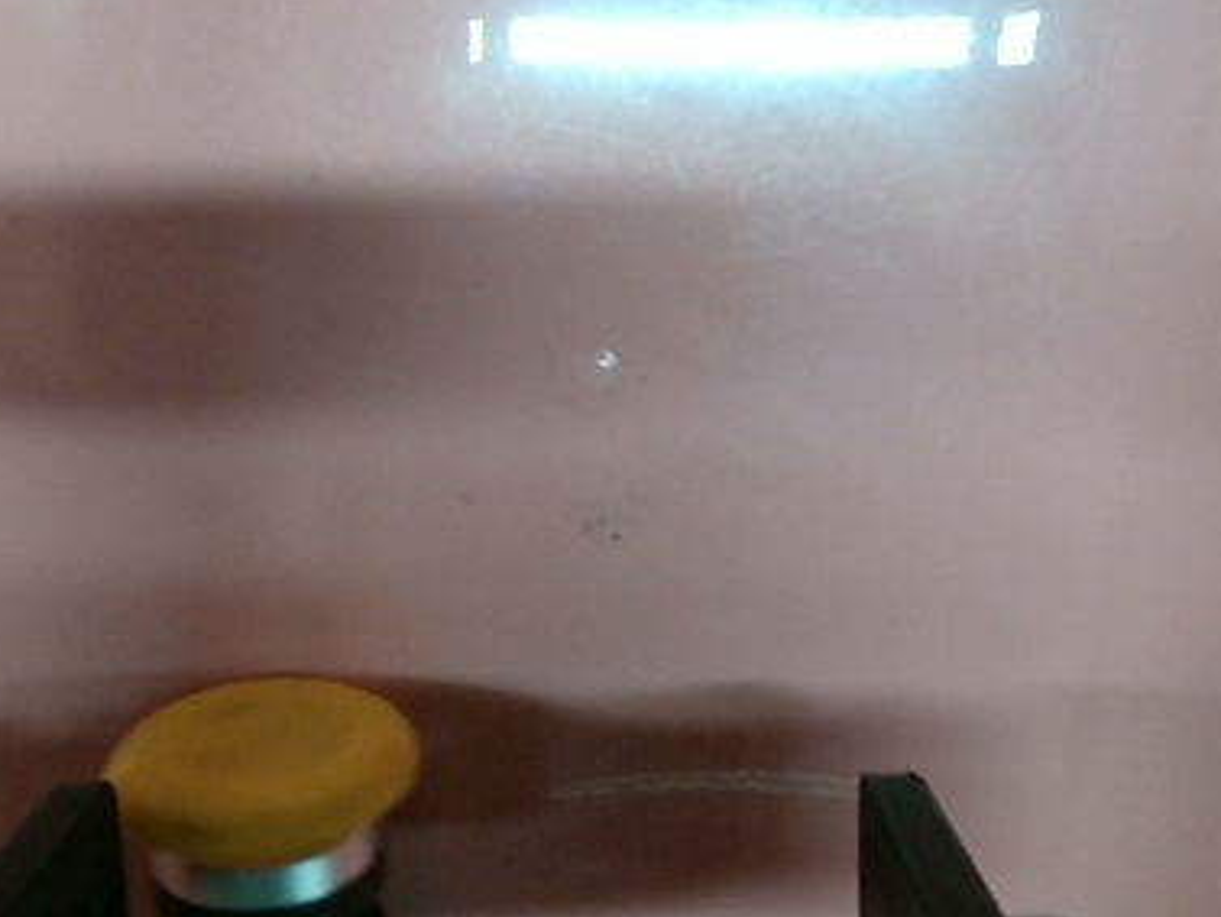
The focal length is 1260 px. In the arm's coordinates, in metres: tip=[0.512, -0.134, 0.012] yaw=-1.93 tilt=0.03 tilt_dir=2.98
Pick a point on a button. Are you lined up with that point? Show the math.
Button: pixel (270, 824)
Going straight down, the gripper lands at: (500, 752)
Error right in the image ≈ -0.024 m
Error up in the image ≈ 0.009 m, ignoring height (the point only appears below the landing spot because of the viewpoint)
Image right, in the arm's axes = (cos(yaw), sin(yaw)) = (cos(-1.93), sin(-1.93)) = (-0.352, -0.936)
Image up, in the arm's axes = (-sin(yaw), cos(yaw)) = (0.936, -0.352)
Move = error right × image right + error up × image up = -0.024 × (-0.352, -0.936) + 0.009 × (0.936, -0.352) = (0.017, 0.019) m
Target = tip + move = (0.512, -0.134) + (0.017, 0.019) = (0.529, -0.115) m
Length of the move = √(0.017² + 0.019²) = 0.025 m
Lined up (within 0.02 m)? 0.025 ≥ 0.02, so no
